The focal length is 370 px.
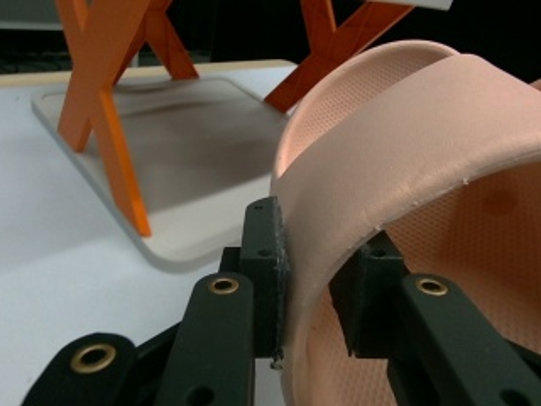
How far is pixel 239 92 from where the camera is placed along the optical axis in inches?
18.33

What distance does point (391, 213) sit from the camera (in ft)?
0.23

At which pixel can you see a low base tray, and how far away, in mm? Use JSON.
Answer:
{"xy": [193, 161], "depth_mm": 318}

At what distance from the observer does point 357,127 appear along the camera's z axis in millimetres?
91

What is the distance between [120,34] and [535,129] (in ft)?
0.60

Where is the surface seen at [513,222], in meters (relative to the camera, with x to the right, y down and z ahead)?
(0.094, 0.008, 0.140)

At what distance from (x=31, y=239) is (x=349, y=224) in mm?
224

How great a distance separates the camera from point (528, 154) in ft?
0.22

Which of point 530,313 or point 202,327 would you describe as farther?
point 530,313

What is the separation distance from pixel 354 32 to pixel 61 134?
27.0 centimetres

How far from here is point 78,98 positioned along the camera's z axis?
0.794ft

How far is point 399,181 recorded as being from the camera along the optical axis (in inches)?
2.84

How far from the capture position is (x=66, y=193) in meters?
0.27

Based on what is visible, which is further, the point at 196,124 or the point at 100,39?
the point at 196,124

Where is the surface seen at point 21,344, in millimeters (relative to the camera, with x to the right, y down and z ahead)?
(-121, 68, 177)

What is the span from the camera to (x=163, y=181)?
0.937ft

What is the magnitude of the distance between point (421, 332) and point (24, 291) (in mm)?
211

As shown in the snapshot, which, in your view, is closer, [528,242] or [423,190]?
[423,190]
